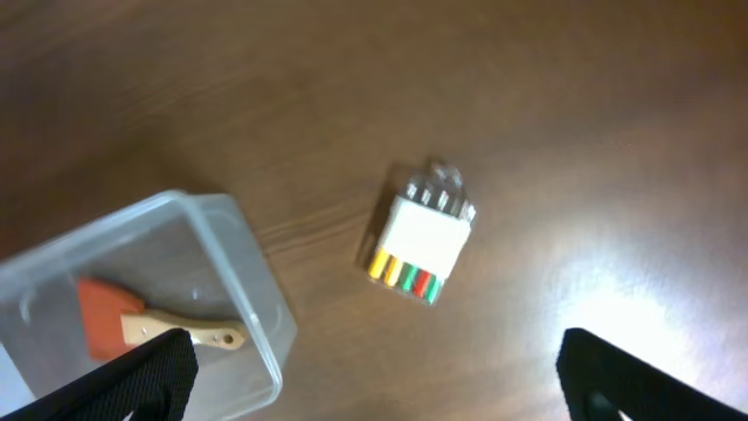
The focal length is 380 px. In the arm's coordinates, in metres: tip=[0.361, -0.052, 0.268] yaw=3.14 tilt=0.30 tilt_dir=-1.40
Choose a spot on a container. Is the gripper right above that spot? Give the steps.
Container: pixel (172, 247)
Where the gripper would land: (387, 207)
Gap right in the picture ≈ -0.222 m
Gap up in the picture ≈ -0.043 m
Picture right, in the arm's axes = (cos(yaw), sin(yaw)) = (cos(3.14), sin(3.14)) = (-1.000, 0.002)
Picture up, in the arm's axes = (-sin(yaw), cos(yaw)) = (-0.002, -1.000)
Move = gap right × picture right + gap up × picture up = -0.222 × (-1.000, 0.002) + (-0.043) × (-0.002, -1.000) = (0.222, 0.043) m
New position = tip + move = (0.361, -0.052) + (0.222, 0.043) = (0.583, -0.009) m
Length of the move = √(0.222² + 0.043²) = 0.226 m
Lined up (within 0.02 m)? 0.226 ≥ 0.02, so no
